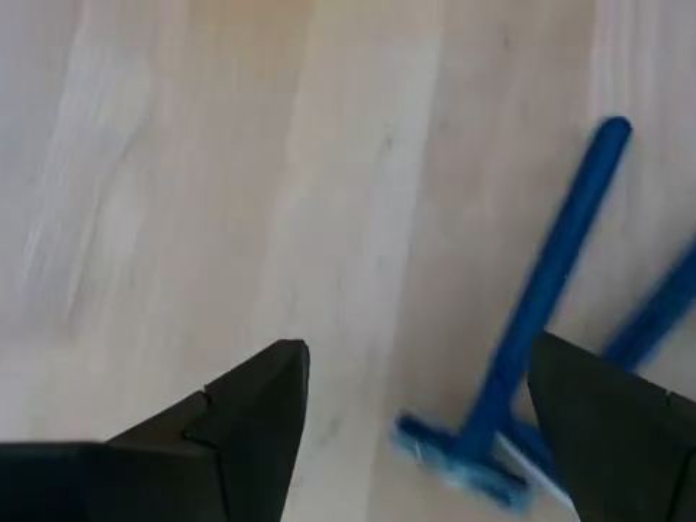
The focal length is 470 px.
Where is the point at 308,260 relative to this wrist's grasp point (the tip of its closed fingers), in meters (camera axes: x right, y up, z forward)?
(-0.028, 0.020, 0.037)

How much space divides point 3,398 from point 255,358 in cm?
12.4

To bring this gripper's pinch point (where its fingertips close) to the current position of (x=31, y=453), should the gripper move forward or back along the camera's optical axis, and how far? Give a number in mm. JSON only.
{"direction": "back", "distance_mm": 72}

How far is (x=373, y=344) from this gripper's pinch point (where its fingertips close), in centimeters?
3.1

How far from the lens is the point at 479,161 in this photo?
0.457 feet

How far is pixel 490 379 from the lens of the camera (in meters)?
0.127

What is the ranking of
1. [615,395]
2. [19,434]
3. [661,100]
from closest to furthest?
[615,395]
[661,100]
[19,434]

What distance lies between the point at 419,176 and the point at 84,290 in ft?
0.382

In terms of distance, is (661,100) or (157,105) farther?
(157,105)

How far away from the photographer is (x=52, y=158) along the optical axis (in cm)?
17.0

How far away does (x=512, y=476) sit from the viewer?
124mm

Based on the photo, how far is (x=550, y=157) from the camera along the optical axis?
135 millimetres

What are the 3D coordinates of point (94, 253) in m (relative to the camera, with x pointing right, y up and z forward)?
(-0.085, 0.003, 0.162)

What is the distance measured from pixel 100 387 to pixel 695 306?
0.588ft

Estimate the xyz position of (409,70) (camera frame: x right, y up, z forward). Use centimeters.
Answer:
(2.0, 6.0, 14.8)

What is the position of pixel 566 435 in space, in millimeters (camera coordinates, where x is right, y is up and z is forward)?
(41, -33, 86)

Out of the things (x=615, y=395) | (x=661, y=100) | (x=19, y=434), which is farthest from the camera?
(x=19, y=434)

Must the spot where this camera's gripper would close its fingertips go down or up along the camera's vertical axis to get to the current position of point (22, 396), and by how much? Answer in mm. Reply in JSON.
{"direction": "down", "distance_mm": 25}

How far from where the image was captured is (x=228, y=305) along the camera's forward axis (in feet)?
0.489

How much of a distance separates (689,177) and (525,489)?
98 millimetres

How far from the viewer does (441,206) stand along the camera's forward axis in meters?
0.140

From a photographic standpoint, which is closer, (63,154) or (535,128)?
(535,128)

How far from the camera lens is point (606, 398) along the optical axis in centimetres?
7.3

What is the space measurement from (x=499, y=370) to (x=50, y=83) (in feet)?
0.603

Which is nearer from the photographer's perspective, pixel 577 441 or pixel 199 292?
pixel 577 441

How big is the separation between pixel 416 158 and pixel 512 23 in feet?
0.171

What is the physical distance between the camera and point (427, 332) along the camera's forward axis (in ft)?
0.444
